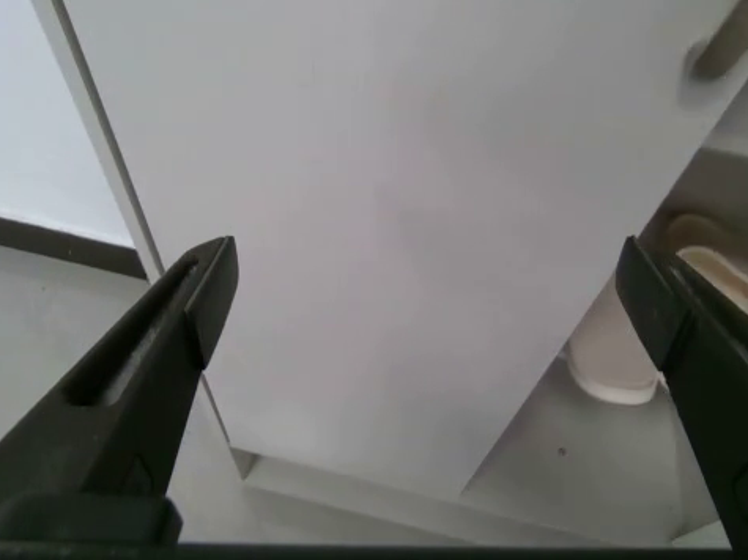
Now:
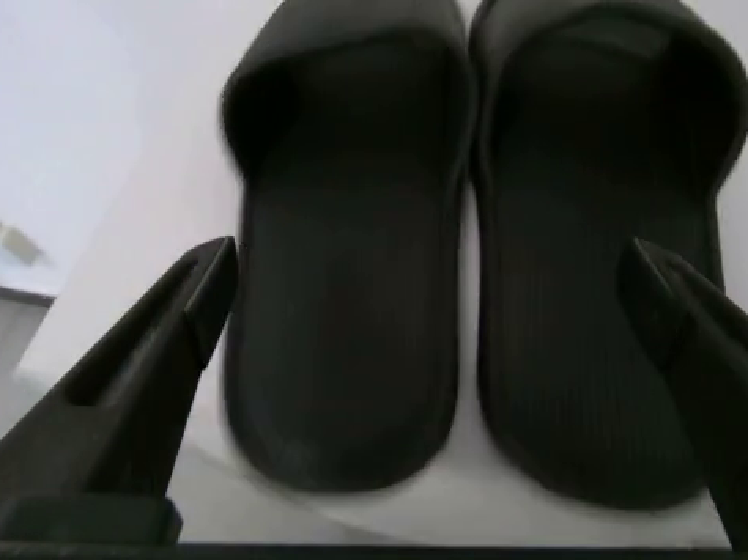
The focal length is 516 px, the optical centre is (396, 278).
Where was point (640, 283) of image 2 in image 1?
on the gripper
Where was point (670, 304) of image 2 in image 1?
on the gripper
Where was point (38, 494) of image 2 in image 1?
on the gripper
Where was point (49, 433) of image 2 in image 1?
on the gripper
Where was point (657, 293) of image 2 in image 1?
on the gripper
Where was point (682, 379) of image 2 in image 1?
on the gripper
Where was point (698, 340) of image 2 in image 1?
on the gripper
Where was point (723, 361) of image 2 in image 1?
on the gripper
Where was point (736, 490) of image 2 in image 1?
on the gripper
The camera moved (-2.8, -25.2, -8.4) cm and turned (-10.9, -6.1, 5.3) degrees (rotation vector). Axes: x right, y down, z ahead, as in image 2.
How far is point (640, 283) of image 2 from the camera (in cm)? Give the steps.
Same point in image 1: it moves with the camera, so can't triangulate
Depth by eye: about 11.2 cm
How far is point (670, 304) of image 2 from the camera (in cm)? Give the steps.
Same point in image 1: it moves with the camera, so can't triangulate
Depth by eye: about 10.1 cm
